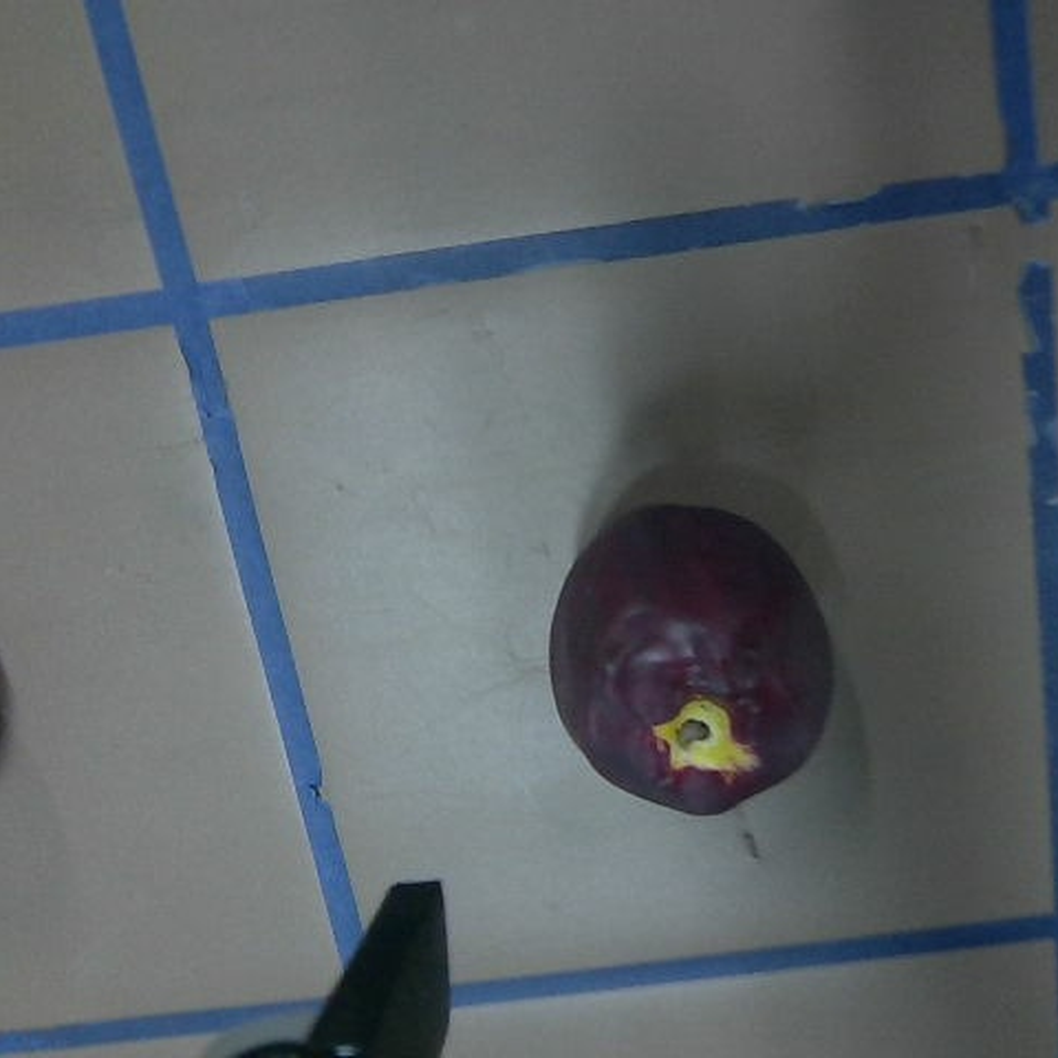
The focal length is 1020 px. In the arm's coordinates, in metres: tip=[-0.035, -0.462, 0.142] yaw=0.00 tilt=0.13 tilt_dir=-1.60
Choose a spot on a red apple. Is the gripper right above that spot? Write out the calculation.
Red apple: pixel (688, 644)
Where the gripper would land: (727, 697)
Offset right in the image ≈ -0.009 m
Offset up in the image ≈ 0.012 m
Image right, in the arm's axes = (cos(yaw), sin(yaw)) = (cos(0.00), sin(0.00)) = (1.000, 0.000)
Image up, in the arm's axes = (-sin(yaw), cos(yaw)) = (0.000, 1.000)
Move = offset right × image right + offset up × image up = -0.009 × (1.000, 0.000) + 0.012 × (0.000, 1.000) = (-0.009, 0.012) m
Goal = tip + move = (-0.035, -0.462) + (-0.009, 0.012) = (-0.044, -0.450) m
Length of the move = √((-0.009)² + 0.012²) = 0.015 m
Lined up (within 0.02 m)? 0.015 < 0.02, so yes
